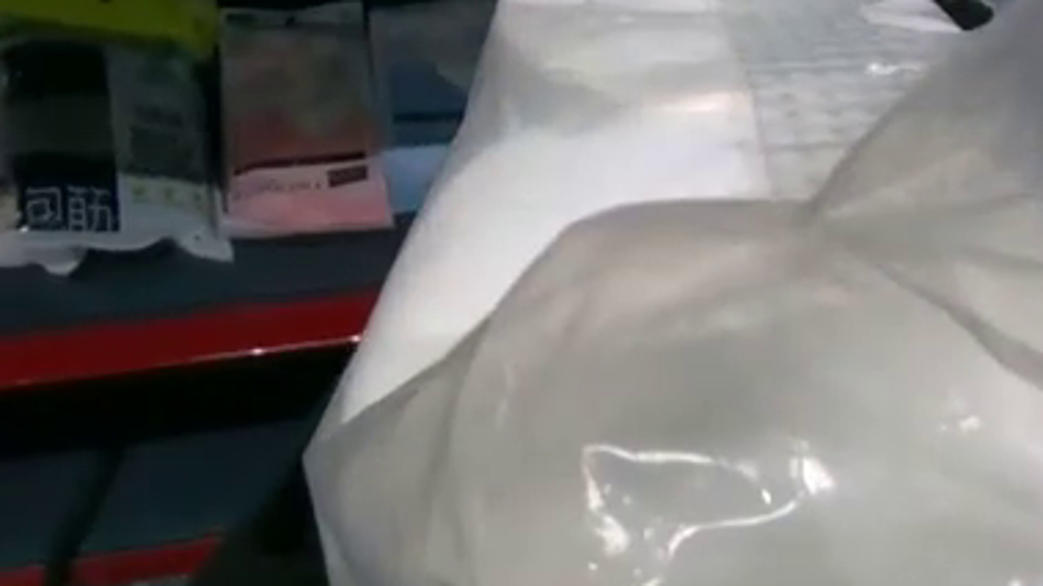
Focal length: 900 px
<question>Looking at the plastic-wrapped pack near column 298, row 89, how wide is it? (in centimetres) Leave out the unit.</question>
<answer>11.2</answer>
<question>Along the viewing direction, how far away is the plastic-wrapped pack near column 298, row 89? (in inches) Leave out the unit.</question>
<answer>26.6</answer>
